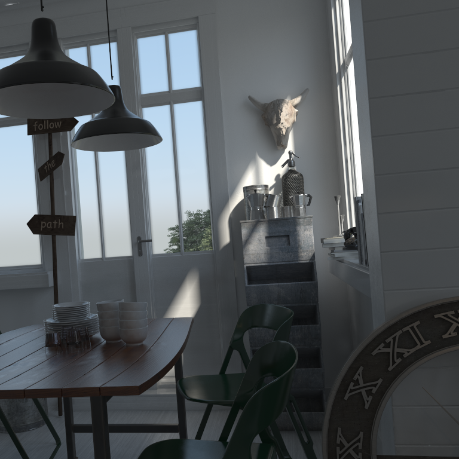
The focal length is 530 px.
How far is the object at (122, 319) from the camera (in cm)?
267.2
